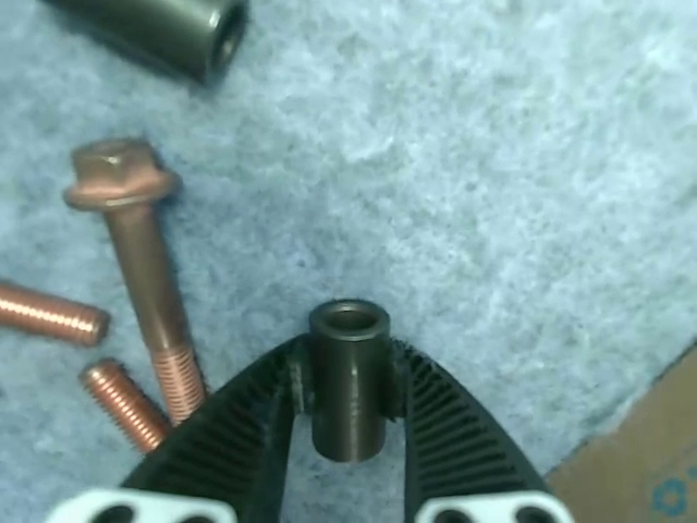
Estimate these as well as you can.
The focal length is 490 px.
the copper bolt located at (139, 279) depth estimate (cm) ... 10.3
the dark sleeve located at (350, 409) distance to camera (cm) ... 10.8
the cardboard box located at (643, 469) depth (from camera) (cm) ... 11.0
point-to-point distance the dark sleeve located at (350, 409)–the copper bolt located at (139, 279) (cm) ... 5.3
